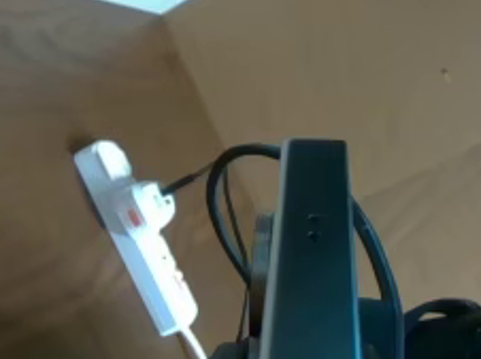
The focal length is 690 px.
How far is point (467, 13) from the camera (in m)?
0.987
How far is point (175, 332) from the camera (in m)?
0.718
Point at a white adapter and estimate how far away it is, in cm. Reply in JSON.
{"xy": [137, 209], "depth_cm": 67.4}
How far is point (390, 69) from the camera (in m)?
1.023
